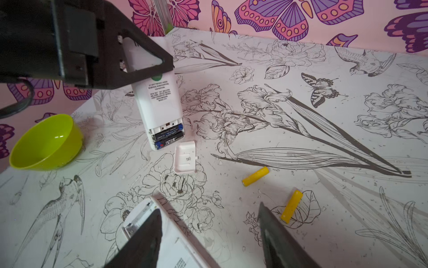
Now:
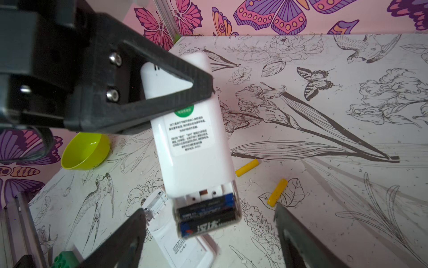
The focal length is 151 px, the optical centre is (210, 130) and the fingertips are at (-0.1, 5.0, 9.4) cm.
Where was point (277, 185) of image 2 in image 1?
[290, 198]
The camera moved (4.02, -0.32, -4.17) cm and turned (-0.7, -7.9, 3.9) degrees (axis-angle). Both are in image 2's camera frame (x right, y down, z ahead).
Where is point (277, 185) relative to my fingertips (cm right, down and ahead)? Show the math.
Same point in image 1: (290, 198)
Lens distortion: small
Corrected for the turn = (290, 198) rotated by (0.7, 7.9, -3.9) degrees = (323, 195)
Parallax in x = 323 − 277 = 46 px
Pixels from centre = 323 − 210 = 113 px
Depth = (focal length × move right − pixels from centre × move ahead) / parallax = (151 × 4.02 − 113 × (-4.17)) / 46 = (607.02 − (-471.21)) / 46 = 1078.23 / 46 = 23.4 cm
Right of the camera ≈ 10.5 cm
Down from the camera ≈ 8.0 cm
From the fingertips = (right, down, depth) − fingertips = (10.5, 8.0, 23.4) − (-0.1, 5.0, 9.4) = (10.6, 3.0, 14.0) cm
Between the fingers? no
